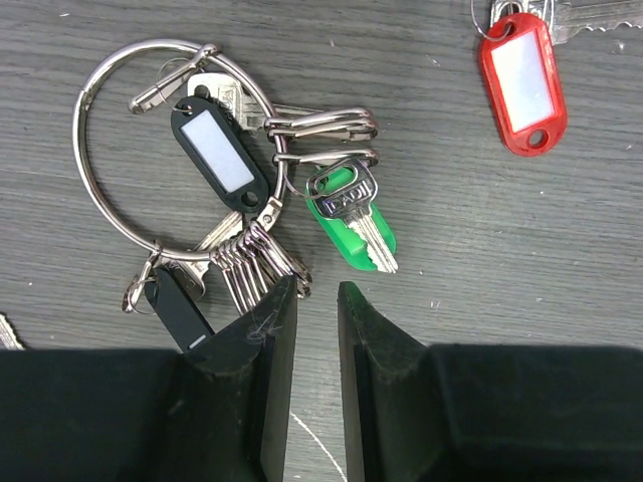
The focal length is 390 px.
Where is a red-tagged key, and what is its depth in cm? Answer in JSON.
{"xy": [520, 68], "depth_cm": 13.0}
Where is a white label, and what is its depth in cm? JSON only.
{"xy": [217, 153], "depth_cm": 14.7}
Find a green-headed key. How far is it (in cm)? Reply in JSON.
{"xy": [350, 226], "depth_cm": 15.7}
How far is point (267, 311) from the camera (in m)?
0.11
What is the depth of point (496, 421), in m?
0.03
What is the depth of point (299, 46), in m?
0.14
